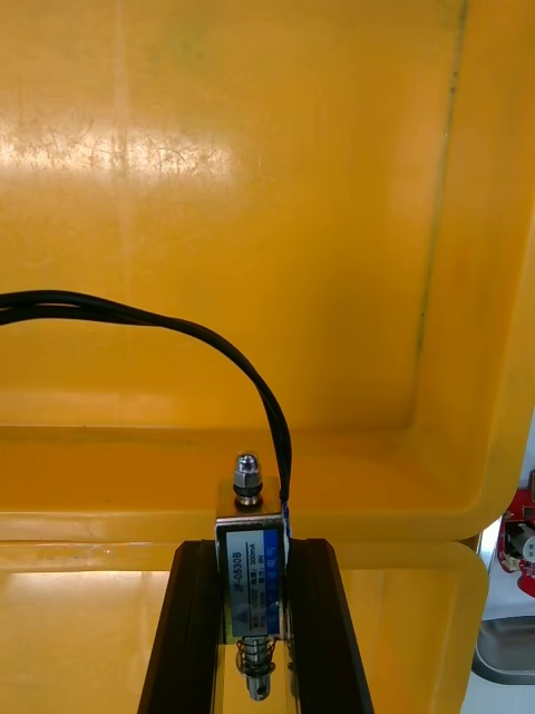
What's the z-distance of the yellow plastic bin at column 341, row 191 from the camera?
approx. 8.2 inches
